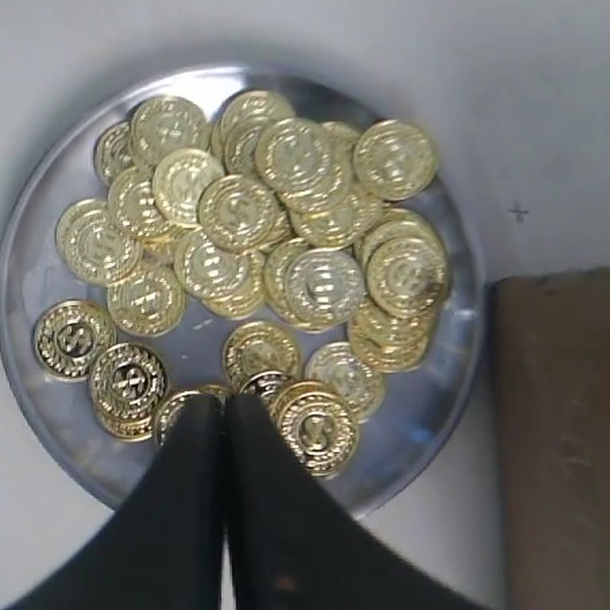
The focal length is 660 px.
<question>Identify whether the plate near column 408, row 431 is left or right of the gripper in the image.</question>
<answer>The plate near column 408, row 431? right.</answer>
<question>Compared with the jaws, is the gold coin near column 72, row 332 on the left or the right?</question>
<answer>Left for the gold coin near column 72, row 332.</answer>
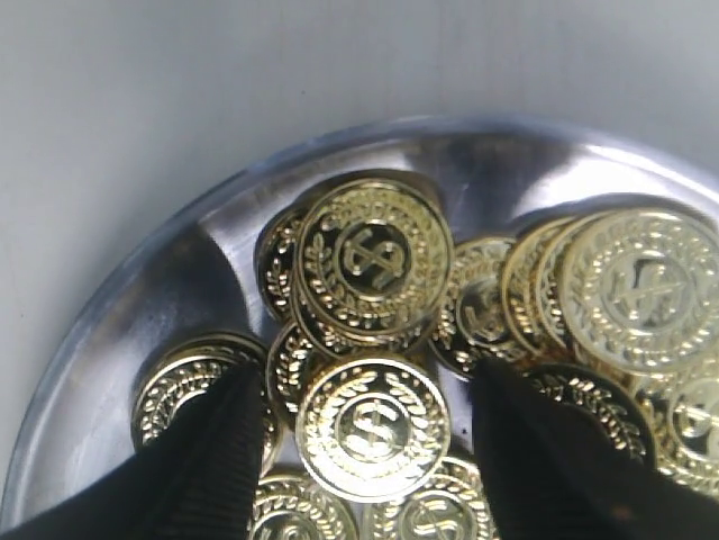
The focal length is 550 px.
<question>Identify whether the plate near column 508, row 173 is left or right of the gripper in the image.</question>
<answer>The plate near column 508, row 173? right.</answer>
